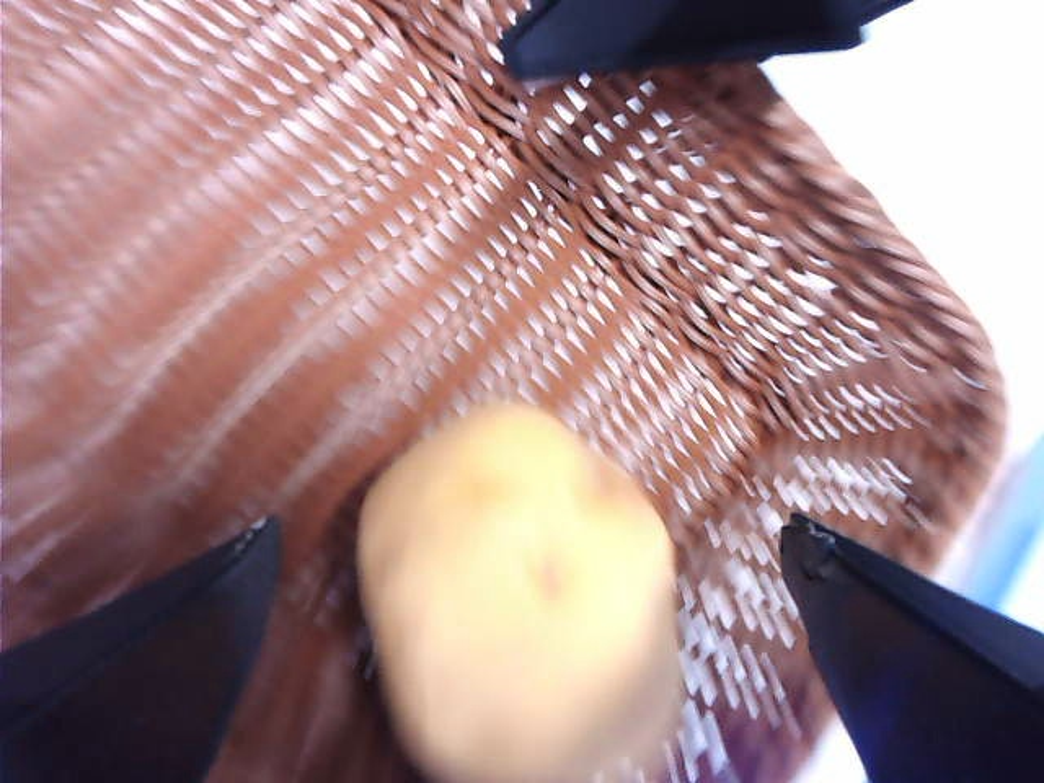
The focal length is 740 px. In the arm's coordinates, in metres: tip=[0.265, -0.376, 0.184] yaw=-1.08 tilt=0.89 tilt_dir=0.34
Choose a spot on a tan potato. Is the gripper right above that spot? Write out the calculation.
Tan potato: pixel (516, 555)
Where the gripper would land: (532, 581)
Offset right in the picture ≈ -0.003 m
Offset up in the picture ≈ 0.004 m
Picture right, in the arm's axes = (cos(yaw), sin(yaw)) = (cos(-1.08), sin(-1.08)) = (0.471, -0.882)
Picture up, in the arm's axes = (-sin(yaw), cos(yaw)) = (0.882, 0.471)
Move = offset right · picture right + offset up · picture up = -0.003 · (0.471, -0.882) + 0.004 · (0.882, 0.471) = (0.002, 0.005) m
Goal = tip + move = (0.265, -0.376) + (0.002, 0.005) = (0.267, -0.371) m
Length of the move = √(0.002² + 0.005²) = 0.005 m
Lined up (within 0.02 m)? 0.005 < 0.02, so yes
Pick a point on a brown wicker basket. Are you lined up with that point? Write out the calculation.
Brown wicker basket: pixel (299, 229)
Where the gripper would land: (532, 581)
Offset right in the picture ≈ -0.057 m
Offset up in the picture ≈ 0.097 m
Picture right, in the arm's axes = (cos(yaw), sin(yaw)) = (cos(-1.08), sin(-1.08)) = (0.471, -0.882)
Picture up, in the arm's axes = (-sin(yaw), cos(yaw)) = (0.882, 0.471)
Move = offset right · picture right + offset up · picture up = -0.057 · (0.471, -0.882) + 0.097 · (0.882, 0.471) = (0.059, 0.096) m
Goal = tip + move = (0.265, -0.376) + (0.059, 0.096) = (0.324, -0.280) m
Length of the move = √(0.059² + 0.096²) = 0.113 m
Lined up (within 0.02 m)? 0.113 ≥ 0.02, so no
